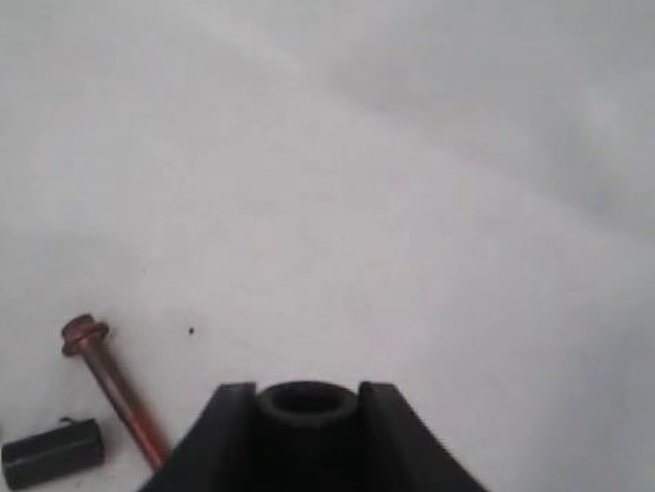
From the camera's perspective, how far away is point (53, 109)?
1.089ft

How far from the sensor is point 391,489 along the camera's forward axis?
0.286 feet

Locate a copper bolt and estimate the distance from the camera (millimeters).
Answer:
(112, 382), 266 millimeters

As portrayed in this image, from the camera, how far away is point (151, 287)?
0.298 meters

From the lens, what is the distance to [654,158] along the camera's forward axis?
0.356 meters

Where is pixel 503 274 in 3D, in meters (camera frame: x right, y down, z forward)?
(0.080, 0.013, 0.319)

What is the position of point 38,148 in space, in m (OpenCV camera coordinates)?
(-0.136, -0.046, 0.322)

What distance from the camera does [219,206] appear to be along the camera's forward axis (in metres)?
0.319

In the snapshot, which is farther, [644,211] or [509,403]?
[644,211]

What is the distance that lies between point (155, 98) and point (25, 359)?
14.1cm

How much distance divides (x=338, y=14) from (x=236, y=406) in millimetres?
313

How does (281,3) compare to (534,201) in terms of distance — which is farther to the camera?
(281,3)

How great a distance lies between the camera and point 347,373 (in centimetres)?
29.0

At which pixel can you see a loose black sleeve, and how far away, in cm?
(55,452), 24.8 cm

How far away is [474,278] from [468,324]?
0.90 inches

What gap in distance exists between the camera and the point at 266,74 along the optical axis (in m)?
0.355

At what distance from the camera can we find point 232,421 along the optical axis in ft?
0.325

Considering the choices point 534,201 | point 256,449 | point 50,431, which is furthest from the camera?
point 534,201

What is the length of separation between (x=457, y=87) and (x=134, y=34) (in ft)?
0.558
